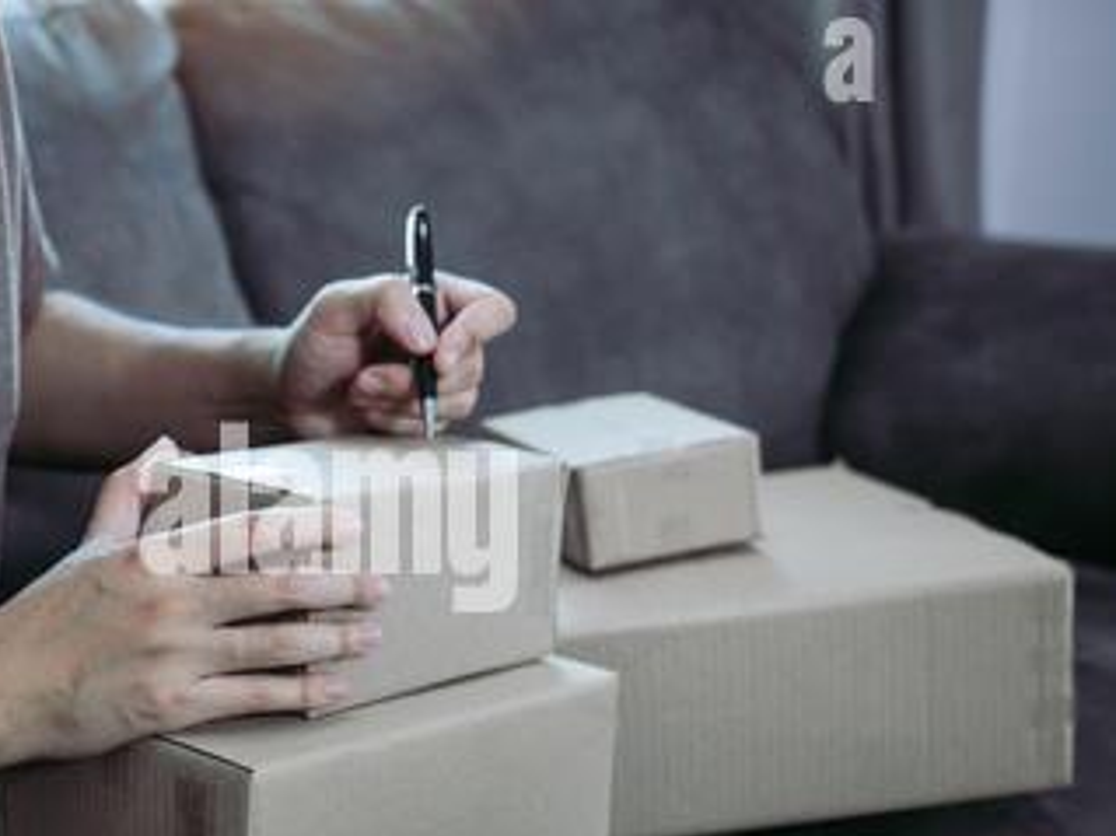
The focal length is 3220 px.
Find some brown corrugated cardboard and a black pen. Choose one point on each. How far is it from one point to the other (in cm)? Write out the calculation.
Brown corrugated cardboard: pixel (323, 813), depth ≈ 143.6 cm
Black pen: pixel (428, 302), depth ≈ 160.3 cm
Offset in the image plane ≈ 24.7 cm
Depth offset = 160.3 − 143.6 = 16.7 cm
Distance = √(offset in the image plane² + depth offset²) = √(24.7² + 16.7²) = 29.8 cm
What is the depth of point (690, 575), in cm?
173.3
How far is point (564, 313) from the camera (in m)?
2.10
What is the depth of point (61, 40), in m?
2.00
